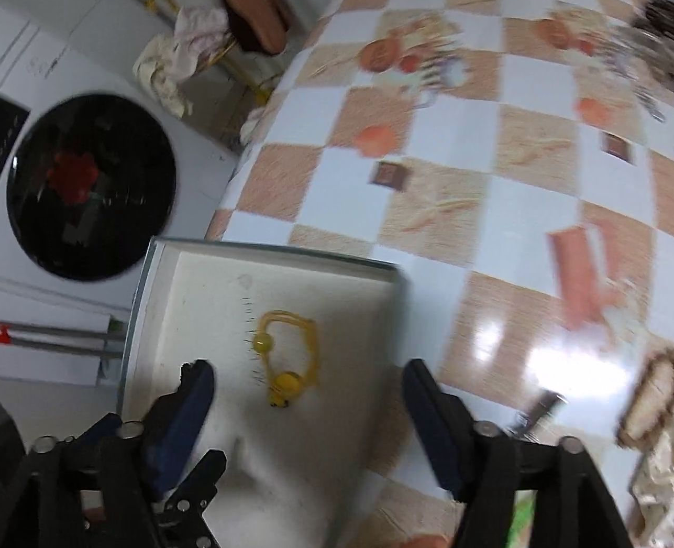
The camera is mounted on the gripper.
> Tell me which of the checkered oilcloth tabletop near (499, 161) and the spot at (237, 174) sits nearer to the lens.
checkered oilcloth tabletop near (499, 161)
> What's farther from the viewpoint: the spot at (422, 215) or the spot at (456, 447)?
spot at (422, 215)
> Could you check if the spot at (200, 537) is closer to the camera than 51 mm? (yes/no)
no
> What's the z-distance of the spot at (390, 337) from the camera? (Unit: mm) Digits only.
187
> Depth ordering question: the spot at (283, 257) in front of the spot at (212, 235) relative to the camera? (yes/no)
yes
